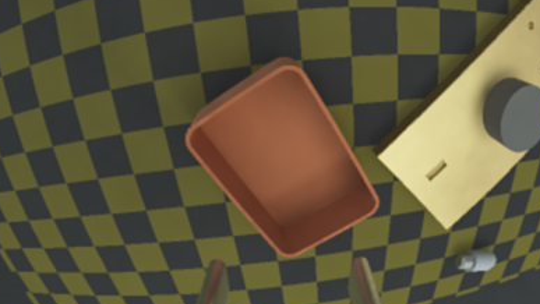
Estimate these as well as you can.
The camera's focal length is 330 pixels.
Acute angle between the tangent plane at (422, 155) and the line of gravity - 90°
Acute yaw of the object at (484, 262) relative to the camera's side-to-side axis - 8°
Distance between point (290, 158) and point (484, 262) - 8.0 inches
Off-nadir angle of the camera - 24°
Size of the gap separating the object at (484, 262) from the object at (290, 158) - 4.9 inches
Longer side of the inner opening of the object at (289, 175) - 3.9 inches
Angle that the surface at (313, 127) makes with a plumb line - 90°
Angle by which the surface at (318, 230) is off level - 90°
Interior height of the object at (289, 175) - 1.2 inches
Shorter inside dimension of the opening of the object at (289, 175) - 2.6 inches
